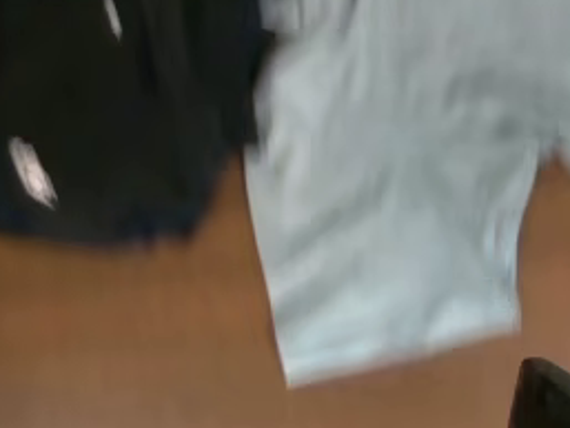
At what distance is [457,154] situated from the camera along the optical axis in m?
0.50

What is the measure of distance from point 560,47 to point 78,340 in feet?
1.29

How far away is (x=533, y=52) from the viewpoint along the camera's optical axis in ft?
1.65

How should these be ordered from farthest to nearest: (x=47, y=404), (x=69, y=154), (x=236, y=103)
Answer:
(x=47, y=404)
(x=236, y=103)
(x=69, y=154)

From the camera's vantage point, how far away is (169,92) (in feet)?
1.46

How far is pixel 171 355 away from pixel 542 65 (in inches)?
12.82

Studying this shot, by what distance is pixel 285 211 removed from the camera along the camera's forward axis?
0.51 meters

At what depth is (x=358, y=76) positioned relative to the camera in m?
0.51

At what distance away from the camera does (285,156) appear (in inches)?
20.16

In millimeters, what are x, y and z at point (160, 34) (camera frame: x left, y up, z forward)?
(79, 114, 446)

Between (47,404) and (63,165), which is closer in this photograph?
(63,165)

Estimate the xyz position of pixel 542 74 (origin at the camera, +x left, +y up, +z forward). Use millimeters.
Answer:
(-177, 97, 500)

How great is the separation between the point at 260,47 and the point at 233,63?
1.44 inches

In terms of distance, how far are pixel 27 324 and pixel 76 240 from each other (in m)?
0.09

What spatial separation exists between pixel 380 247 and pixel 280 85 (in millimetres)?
132

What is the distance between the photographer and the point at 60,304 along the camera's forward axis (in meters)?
0.52

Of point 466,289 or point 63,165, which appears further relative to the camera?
point 466,289

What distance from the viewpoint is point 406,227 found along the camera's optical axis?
0.50m

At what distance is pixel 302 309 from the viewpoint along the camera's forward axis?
50.0cm

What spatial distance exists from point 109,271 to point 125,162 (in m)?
0.11

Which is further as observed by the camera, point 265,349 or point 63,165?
point 265,349

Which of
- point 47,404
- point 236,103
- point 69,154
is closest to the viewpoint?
point 69,154

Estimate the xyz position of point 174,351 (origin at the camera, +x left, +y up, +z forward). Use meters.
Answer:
(0.077, -0.094, 0.507)
